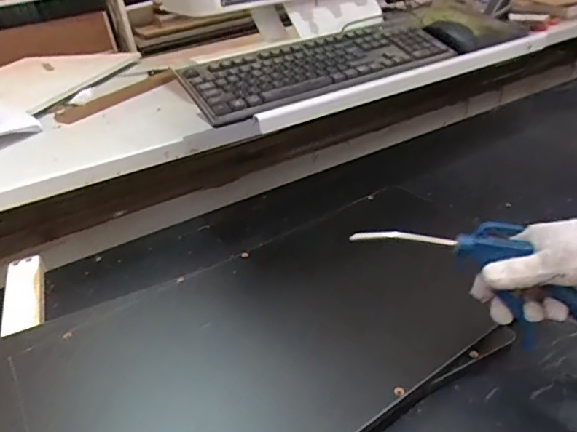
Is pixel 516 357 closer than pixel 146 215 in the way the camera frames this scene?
Yes

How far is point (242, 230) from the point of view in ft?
2.518

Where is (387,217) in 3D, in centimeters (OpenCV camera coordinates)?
(16.5, 0.3, 77.8)

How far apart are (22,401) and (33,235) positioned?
2.169ft

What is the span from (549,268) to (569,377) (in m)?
0.152

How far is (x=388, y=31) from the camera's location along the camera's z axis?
2.778 feet

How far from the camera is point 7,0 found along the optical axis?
1.783m

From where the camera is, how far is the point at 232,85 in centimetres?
66.5

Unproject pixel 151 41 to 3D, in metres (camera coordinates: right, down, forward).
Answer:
(-0.598, -0.764, 2.041)

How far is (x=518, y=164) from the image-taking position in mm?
1068

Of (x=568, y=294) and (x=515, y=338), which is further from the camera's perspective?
(x=515, y=338)

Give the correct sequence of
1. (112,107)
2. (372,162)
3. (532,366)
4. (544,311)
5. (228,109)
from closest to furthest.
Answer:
1. (544,311)
2. (532,366)
3. (228,109)
4. (112,107)
5. (372,162)

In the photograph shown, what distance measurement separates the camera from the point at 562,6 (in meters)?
1.505

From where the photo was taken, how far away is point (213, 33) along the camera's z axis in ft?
6.118

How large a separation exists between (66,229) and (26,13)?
1.249 m

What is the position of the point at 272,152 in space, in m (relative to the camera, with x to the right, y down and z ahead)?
(-0.040, -0.165, 1.204)

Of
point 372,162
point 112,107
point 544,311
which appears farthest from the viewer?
point 372,162

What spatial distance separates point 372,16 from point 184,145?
0.466 meters

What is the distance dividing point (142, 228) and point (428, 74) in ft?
2.349

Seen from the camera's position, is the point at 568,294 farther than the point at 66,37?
No

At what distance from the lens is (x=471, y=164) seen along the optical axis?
3.465ft

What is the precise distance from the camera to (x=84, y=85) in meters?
0.998

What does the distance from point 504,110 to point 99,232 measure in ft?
3.383
